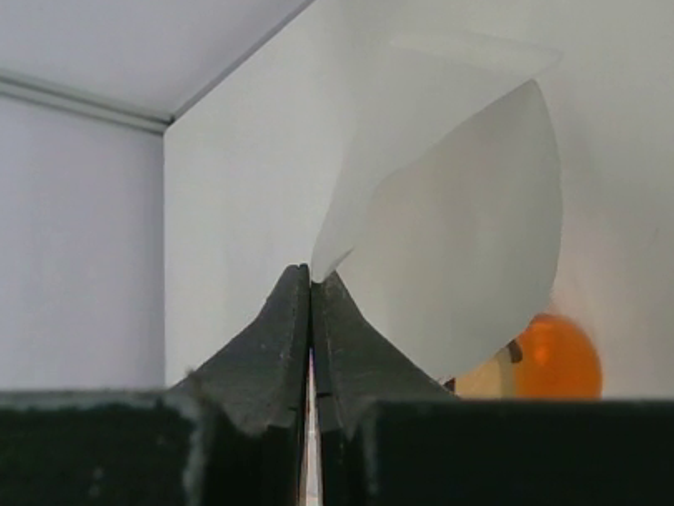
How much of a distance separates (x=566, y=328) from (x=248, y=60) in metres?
0.568

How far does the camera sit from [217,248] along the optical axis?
85.5 cm

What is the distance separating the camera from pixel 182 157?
3.176ft

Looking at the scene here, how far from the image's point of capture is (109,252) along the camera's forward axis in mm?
946

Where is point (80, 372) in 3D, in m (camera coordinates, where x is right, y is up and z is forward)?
(-0.347, -0.160, 0.879)

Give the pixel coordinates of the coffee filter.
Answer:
[460,222]

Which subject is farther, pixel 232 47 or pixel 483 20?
pixel 232 47

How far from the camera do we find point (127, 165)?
0.998m

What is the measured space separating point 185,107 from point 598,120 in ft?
2.263

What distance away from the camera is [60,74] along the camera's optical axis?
887mm

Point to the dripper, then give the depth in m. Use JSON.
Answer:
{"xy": [556, 357], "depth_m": 0.440}

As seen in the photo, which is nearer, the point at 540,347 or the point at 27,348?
the point at 540,347

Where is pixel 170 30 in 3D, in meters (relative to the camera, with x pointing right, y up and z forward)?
(-0.215, 0.287, 0.818)

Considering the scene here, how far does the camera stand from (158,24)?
2.627 feet

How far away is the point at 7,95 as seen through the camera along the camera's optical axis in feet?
2.942

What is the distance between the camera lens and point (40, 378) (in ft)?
2.767

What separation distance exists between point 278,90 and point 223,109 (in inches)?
5.18

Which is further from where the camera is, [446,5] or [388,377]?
[446,5]

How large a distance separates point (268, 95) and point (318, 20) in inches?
4.51
